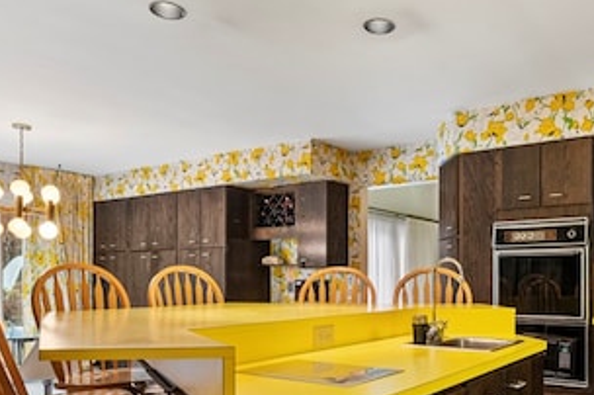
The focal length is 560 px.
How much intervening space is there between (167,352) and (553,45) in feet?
8.96

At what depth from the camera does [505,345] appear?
2005 millimetres

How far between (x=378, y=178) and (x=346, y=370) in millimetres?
4315

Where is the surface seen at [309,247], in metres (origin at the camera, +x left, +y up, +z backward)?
(-0.15, -0.51, -5.61)

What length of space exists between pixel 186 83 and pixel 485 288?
2.47 m

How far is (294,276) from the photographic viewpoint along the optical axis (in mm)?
6066

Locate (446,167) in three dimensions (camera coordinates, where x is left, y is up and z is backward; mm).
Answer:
(-1189, 233, -4382)

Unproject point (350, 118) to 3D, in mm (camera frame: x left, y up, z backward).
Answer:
(-465, 618, -4699)

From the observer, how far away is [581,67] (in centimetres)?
330

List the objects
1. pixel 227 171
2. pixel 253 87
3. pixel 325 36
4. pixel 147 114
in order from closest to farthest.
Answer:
pixel 325 36
pixel 253 87
pixel 147 114
pixel 227 171

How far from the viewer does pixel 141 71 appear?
388 cm

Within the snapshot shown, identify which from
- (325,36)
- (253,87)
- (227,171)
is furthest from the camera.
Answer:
(227,171)

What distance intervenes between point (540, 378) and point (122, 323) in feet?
5.28

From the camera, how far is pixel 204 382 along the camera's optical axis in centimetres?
130

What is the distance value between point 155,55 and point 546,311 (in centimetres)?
289

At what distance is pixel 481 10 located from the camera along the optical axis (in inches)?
108

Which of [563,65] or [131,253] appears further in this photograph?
[131,253]

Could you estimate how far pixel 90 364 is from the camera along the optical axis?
3074 mm

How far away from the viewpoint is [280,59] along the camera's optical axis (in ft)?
11.6

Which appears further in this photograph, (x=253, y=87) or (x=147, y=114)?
(x=147, y=114)

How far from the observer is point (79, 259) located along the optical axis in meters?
7.39

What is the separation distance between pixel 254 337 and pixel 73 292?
5.74 ft

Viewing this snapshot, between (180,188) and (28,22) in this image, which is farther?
(180,188)
